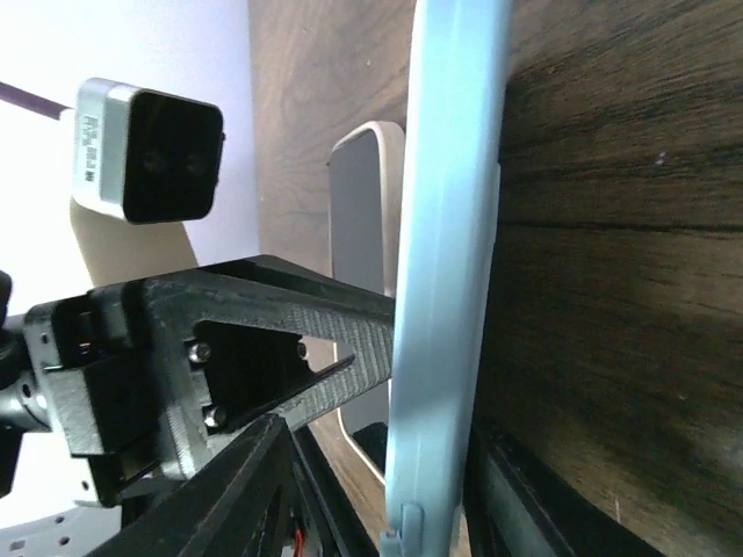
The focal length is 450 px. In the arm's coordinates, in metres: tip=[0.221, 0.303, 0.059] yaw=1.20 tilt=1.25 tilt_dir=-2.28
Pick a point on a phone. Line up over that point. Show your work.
Phone: at (367, 157)
Where the gripper would land: (554, 412)
Offset right in the picture ≈ -0.092 m
Offset up in the picture ≈ 0.073 m
Picture right, in the arm's axes = (cos(yaw), sin(yaw)) = (cos(1.20), sin(1.20)) = (0.362, 0.932)
Picture up, in the arm's axes = (-sin(yaw), cos(yaw)) = (-0.932, 0.362)
Move = offset right × picture right + offset up × picture up = -0.092 × (0.362, 0.932) + 0.073 × (-0.932, 0.362) = (-0.101, -0.059) m
Target = tip + move = (0.221, 0.303) + (-0.101, -0.059) = (0.120, 0.244) m
Length of the move = √((-0.101)² + (-0.059)²) = 0.117 m
Lined up already (within 0.02 m)? 0.117 ≥ 0.02, so no
